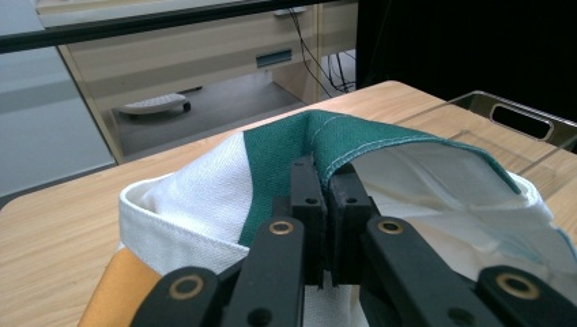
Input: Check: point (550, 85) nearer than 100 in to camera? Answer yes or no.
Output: Yes.
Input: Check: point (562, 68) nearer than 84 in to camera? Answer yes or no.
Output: Yes.
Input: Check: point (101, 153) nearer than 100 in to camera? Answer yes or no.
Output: Yes.
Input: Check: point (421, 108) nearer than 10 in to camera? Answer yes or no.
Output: No.
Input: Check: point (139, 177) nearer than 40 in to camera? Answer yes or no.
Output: Yes.
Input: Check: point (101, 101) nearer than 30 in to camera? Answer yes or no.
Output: No.
